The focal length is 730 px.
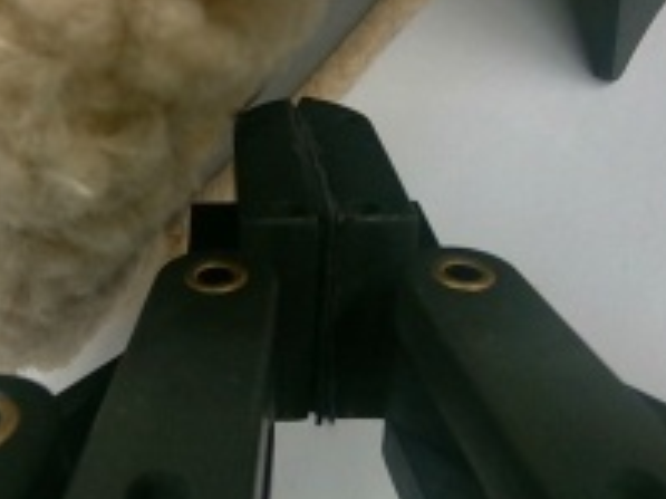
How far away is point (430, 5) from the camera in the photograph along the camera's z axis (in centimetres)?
17.3

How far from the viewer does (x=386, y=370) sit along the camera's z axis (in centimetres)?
8.9

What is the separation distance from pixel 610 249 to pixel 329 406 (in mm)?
85

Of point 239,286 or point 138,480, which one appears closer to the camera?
point 138,480

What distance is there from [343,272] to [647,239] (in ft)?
0.31

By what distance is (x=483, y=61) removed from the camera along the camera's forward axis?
0.17 meters

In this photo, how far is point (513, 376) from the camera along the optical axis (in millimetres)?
66

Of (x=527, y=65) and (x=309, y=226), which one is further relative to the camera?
(x=527, y=65)

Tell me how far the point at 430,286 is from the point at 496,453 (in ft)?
0.07

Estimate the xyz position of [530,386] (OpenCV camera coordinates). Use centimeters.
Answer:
(1.6, 1.1, 6.5)

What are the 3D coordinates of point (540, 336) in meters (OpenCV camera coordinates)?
(0.019, 0.008, 0.072)

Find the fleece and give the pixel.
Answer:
[38,45]

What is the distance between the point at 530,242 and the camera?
15.2 centimetres

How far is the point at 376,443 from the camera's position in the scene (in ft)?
0.45

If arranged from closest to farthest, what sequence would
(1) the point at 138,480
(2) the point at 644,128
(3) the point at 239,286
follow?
1. (1) the point at 138,480
2. (3) the point at 239,286
3. (2) the point at 644,128

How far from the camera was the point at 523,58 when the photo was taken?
0.554ft

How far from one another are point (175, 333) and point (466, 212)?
0.10m

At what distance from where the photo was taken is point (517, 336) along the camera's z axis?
0.07 metres
